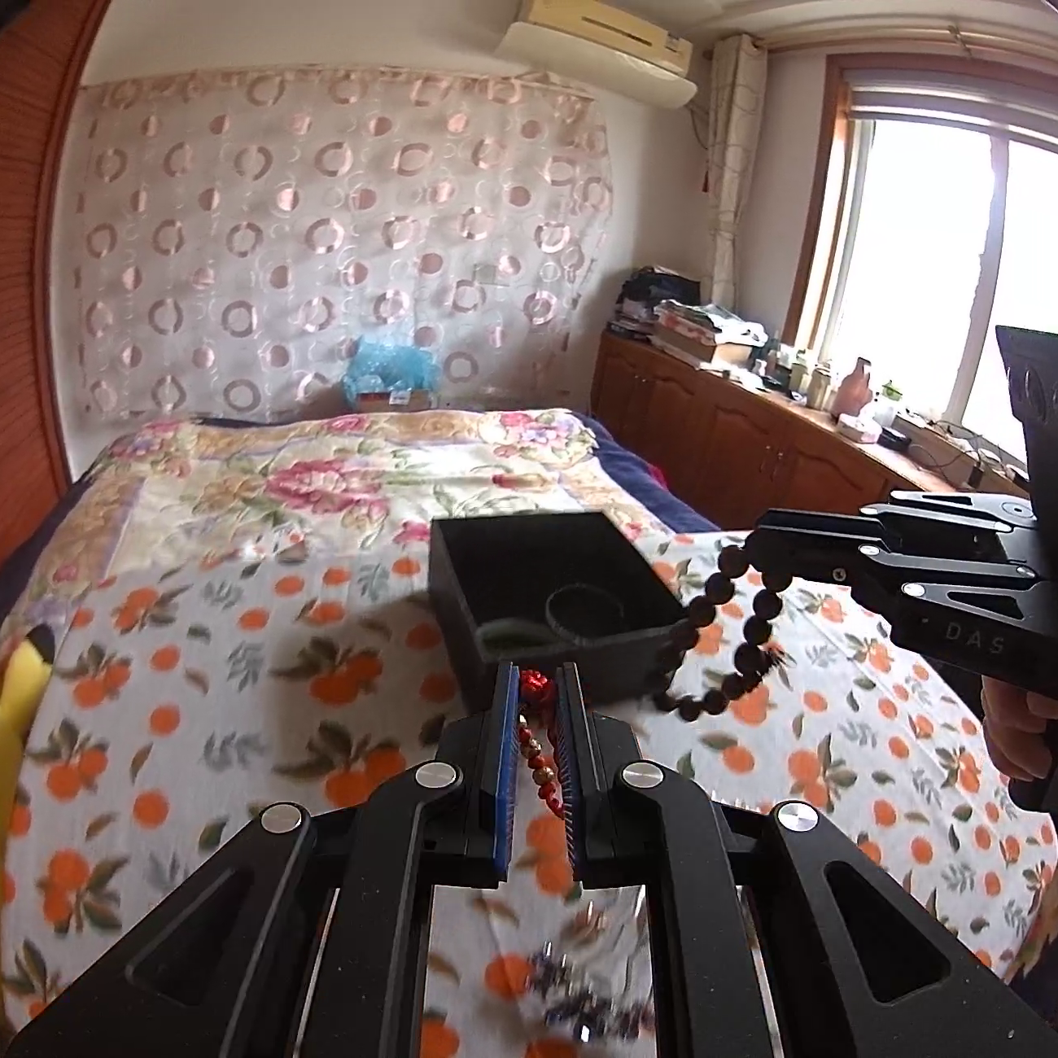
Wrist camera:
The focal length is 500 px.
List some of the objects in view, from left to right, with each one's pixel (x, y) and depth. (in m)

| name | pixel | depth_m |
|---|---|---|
| blue plastic bag | [375, 367] | 1.856 |
| black box | [483, 570] | 0.339 |
| dark bangle | [582, 614] | 0.330 |
| wooden cabinet | [733, 453] | 1.624 |
| pink bottle | [854, 392] | 1.356 |

